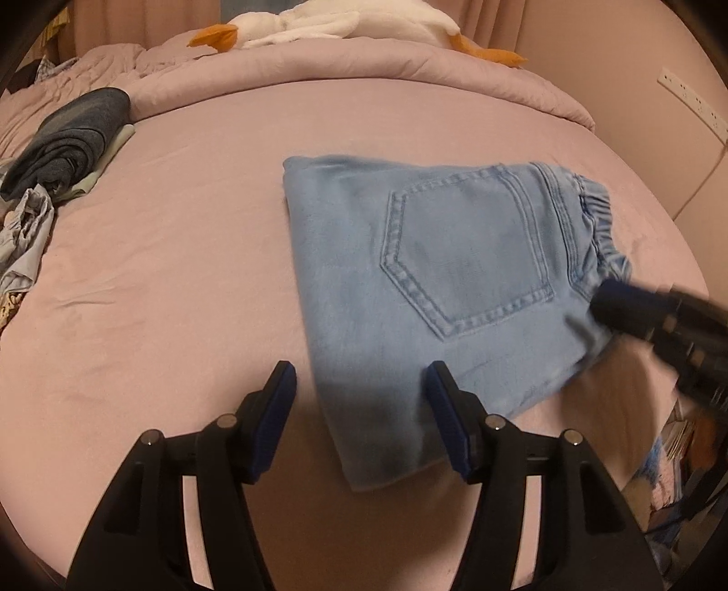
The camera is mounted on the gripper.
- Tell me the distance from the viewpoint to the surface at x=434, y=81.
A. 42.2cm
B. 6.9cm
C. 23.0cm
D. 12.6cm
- A
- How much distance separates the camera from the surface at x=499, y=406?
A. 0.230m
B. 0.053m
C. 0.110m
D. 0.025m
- C
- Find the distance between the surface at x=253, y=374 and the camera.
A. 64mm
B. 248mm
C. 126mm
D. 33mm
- C
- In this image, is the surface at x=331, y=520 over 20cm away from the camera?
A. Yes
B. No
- B
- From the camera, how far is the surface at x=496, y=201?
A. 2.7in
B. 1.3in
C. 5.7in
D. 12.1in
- C
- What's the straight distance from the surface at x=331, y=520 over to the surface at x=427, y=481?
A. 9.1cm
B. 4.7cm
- B
